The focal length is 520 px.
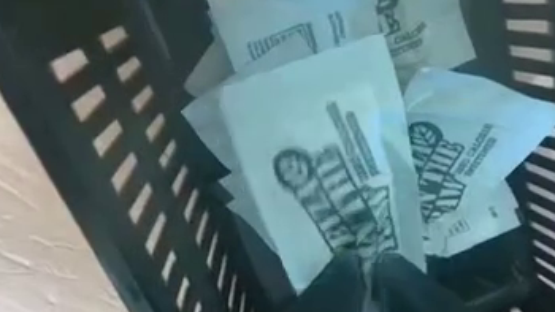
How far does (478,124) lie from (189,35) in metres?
0.073

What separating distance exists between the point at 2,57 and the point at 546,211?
0.137 m

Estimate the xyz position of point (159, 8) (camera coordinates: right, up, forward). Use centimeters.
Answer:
(-2.6, 3.3, 12.3)

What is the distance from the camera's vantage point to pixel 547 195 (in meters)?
0.141

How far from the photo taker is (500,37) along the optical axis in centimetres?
13.4

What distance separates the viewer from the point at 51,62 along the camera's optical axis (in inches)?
3.37

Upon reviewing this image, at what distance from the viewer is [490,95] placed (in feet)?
0.410

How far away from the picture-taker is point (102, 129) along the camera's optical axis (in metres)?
0.095

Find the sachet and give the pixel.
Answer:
[336,178]

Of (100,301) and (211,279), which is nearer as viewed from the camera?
(211,279)

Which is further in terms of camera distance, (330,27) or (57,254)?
(57,254)

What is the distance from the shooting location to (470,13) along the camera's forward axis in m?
0.134

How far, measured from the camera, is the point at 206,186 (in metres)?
0.138

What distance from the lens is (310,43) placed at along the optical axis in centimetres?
11.3

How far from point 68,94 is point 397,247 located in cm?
6.8

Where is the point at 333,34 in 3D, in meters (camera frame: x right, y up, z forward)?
(0.012, 0.026, 0.113)

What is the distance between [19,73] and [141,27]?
0.047 meters
